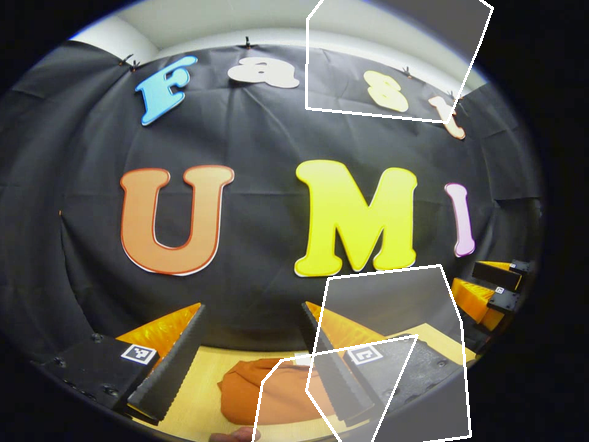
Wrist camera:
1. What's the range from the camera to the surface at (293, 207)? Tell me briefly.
Looks like 0.447m.
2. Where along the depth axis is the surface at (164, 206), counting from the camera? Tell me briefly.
0.398m, roughly.
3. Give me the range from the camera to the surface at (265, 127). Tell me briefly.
Approximately 0.450m.
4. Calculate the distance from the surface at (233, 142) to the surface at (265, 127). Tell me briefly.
0.096m
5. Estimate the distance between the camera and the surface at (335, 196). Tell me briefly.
0.458m or so.
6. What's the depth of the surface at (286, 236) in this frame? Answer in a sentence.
It's roughly 0.443m from the lens.
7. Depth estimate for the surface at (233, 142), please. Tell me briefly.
Depth: 0.436m.
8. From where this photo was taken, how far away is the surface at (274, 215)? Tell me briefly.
About 0.440m from the camera.
